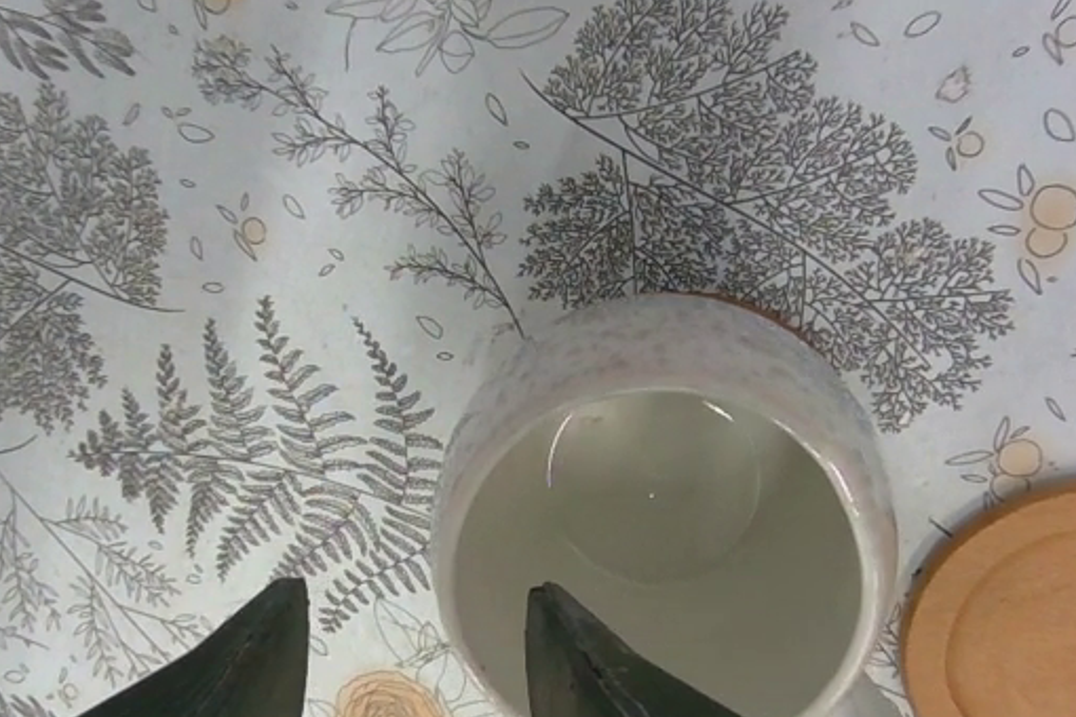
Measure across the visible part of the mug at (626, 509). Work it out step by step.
True size ≈ 8.0 cm
Opposite edges: (439, 479), (895, 553)
Size in pixels = √((895 − 439)² + (553 − 479)²) = 462 px
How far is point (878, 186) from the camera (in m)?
0.218
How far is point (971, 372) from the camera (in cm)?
22.3
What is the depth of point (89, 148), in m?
0.269
